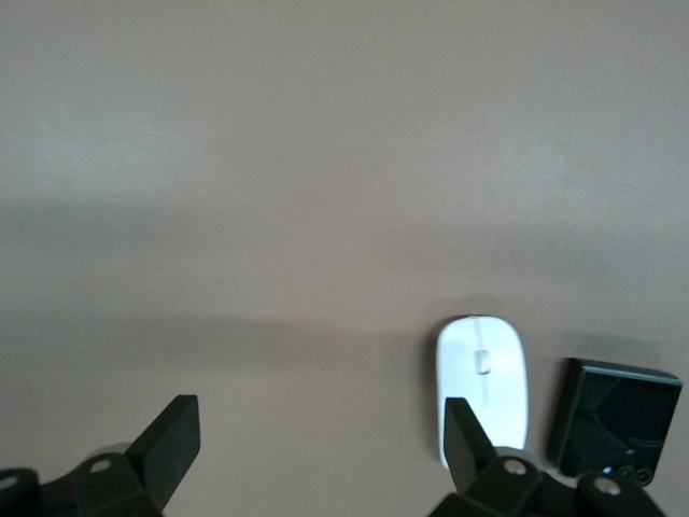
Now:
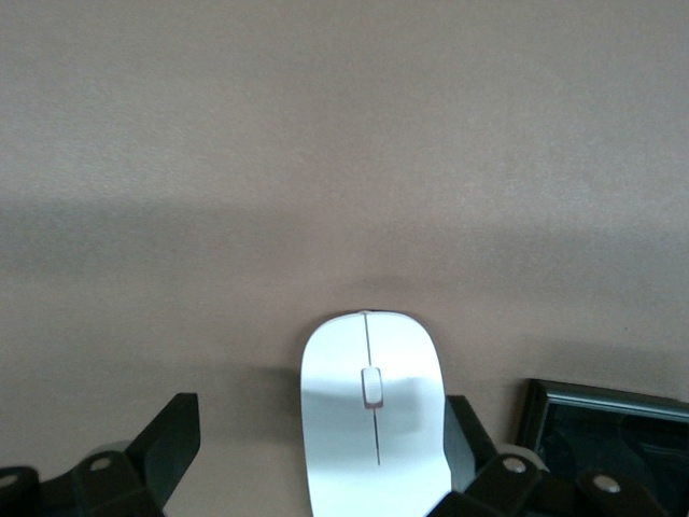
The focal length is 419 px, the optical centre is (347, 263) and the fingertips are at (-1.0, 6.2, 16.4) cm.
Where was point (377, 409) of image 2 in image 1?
[484, 375]
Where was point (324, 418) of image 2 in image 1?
[452, 381]
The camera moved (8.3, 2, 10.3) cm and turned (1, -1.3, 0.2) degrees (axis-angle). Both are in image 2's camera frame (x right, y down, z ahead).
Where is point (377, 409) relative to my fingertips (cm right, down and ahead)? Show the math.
In image 1: (484, 375)
Lens distortion: small
Without the rotation = (484, 375) rotated by (-1, 1.3, -0.2) degrees = (496, 383)
Disparity in x = 496 − 377 = 119 px
Pixels from centre = 496 − 347 = 149 px
Depth = (focal length × move right − pixels from centre × move ahead) ÷ disparity = (419 × 8.3 − 149 × 10.3) ÷ 119 = (3477.7 − 1534.7) ÷ 119 = 1943 ÷ 119 = 16.3 cm
Right of the camera = (x − centre x) × depth ÷ focal length = (377 − 347) × 16.3 ÷ 419 = 1.2 cm
Down from the camera = (y − centre y) × depth ÷ focal length = (409 − 263) × 16.3 ÷ 419 = 5.7 cm
Offset = (right, down, depth) − fingertips = (1.2, 5.7, 16.3) − (-1.0, 6.2, 16.4) = (2.2, -0.5, -0.1) cm
Is that point where the fingertips would close? maybe
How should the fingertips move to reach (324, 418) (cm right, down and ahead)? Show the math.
In image 1: (452, 381)
Lens distortion: small
Without the rotation = (452, 381) rotated by (-1, 1.3, -0.2) degrees = (463, 389)
Disparity in x = 463 − 324 = 139 px
Pixels from centre = 463 − 347 = 116 px
Depth = (focal length × move right − pixels from centre × move ahead) ÷ disparity = (419 × 8.3 − 116 × 10.3) ÷ 139 = (3477.7 − 1194.8) ÷ 139 = 2282.9 ÷ 139 = 16.4 cm
Right of the camera = (x − centre x) × depth ÷ focal length = (324 − 347) × 16.4 ÷ 419 = -0.9 cm
Down from the camera = (y − centre y) × depth ÷ focal length = (418 − 263) × 16.4 ÷ 419 = 6.1 cm
Offset = (right, down, depth) − fingertips = (-0.9, 6.1, 16.4) − (-1.0, 6.2, 16.4) = (0.1, -0.1, 0.0) cm
Is that point where the fingertips would close? yes
